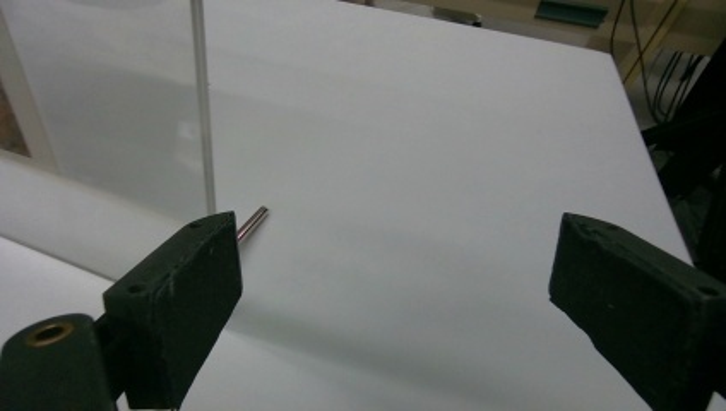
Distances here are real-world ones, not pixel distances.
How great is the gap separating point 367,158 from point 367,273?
0.09 m

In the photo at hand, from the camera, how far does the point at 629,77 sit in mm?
1277

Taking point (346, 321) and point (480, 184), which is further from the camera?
point (480, 184)

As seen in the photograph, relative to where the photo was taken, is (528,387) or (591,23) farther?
(591,23)

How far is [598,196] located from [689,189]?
1263mm

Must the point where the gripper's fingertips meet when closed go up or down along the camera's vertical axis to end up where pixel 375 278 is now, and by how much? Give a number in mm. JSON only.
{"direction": "down", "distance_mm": 31}

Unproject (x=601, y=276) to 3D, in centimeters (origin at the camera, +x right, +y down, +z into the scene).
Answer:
(5.1, 1.5, 7.9)

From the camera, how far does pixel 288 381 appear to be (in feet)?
0.50

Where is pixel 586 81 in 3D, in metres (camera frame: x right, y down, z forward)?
(0.221, -0.122, 0.365)

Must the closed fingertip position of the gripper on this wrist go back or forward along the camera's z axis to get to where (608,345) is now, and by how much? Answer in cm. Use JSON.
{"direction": "back", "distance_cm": 3.5}

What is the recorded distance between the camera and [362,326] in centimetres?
17.2

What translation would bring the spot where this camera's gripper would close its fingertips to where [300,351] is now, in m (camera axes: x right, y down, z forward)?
(-0.036, 0.057, 0.050)

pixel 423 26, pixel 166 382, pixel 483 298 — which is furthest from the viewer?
pixel 423 26

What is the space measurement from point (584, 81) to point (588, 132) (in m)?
0.10

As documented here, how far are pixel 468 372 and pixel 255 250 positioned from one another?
0.12 metres

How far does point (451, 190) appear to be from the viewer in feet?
0.79

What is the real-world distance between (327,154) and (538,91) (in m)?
0.22

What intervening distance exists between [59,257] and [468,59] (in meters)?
0.37

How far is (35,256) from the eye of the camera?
0.607ft

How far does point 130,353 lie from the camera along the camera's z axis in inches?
2.40

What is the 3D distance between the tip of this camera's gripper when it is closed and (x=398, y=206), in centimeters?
11.7

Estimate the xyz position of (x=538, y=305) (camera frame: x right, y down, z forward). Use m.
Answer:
(0.089, 0.051, 0.188)

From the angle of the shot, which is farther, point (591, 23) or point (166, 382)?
point (591, 23)

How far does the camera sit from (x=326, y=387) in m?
0.15

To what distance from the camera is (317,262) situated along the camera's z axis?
195mm

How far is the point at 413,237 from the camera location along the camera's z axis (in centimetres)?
21.3

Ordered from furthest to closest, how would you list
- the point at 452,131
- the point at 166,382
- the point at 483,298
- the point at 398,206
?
the point at 452,131 > the point at 398,206 > the point at 483,298 > the point at 166,382
